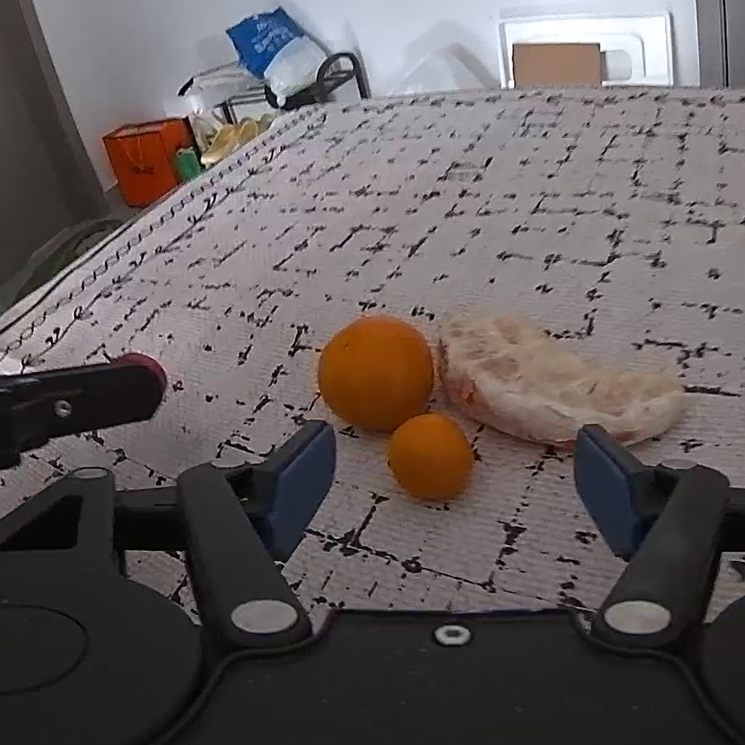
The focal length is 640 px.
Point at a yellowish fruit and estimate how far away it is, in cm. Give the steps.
Location: (432, 459)
Edges: (409, 419), (452, 498)
Size in the image = √((452 - 409)² + (498 - 419)²) = 90 px
Real size ≈ 2.6 cm
Distance from the camera = focal length · real size / size in the image = 640 · 2.6 / 90 = 18.5 cm
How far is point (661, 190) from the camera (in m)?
0.30
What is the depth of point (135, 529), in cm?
7.9
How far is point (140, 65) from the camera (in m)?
2.18
